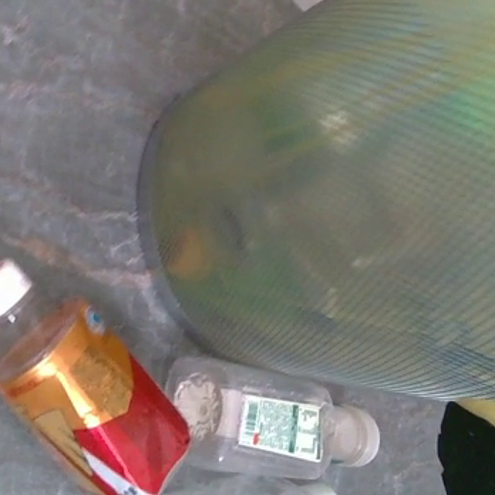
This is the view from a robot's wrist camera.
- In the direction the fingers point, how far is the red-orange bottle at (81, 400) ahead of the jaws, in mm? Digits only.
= 122
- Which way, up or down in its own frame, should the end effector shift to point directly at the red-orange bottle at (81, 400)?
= down
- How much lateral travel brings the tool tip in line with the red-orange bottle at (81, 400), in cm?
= 4.1 to the left
